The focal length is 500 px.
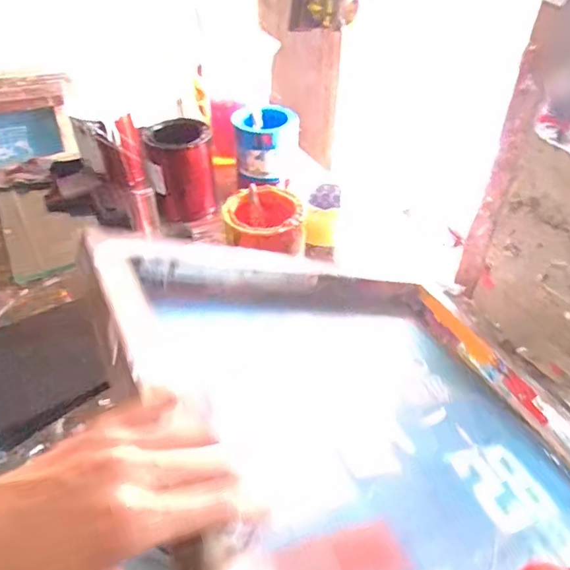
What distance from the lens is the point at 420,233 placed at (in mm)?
1106

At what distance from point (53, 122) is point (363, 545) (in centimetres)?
149.7

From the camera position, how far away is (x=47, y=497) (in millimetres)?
234

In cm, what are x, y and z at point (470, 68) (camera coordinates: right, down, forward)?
(36.4, -42.5, 97.2)

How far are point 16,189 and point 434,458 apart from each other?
850 mm

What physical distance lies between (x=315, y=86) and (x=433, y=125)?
0.263m

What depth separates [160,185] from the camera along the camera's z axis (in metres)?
0.862

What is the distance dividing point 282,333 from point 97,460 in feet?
0.902

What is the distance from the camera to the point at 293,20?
87.2 centimetres

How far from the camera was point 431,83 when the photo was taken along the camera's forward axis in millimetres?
986

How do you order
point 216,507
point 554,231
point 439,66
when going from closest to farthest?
1. point 216,507
2. point 554,231
3. point 439,66

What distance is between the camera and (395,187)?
111.3 cm

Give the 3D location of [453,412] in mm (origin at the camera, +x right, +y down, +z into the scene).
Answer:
(169, 128, 500)

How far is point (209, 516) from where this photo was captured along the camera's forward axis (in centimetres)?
23.8

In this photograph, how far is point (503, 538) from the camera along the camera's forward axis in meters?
0.386

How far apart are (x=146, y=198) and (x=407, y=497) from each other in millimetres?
752

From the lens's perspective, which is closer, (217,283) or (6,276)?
(217,283)

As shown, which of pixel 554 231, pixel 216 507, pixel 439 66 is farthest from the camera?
pixel 439 66

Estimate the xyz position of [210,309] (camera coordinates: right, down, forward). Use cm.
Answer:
(-7.3, 2.4, 49.9)

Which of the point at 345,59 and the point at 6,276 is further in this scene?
the point at 345,59

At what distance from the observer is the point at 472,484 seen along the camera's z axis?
423 millimetres

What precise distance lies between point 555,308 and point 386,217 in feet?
1.688
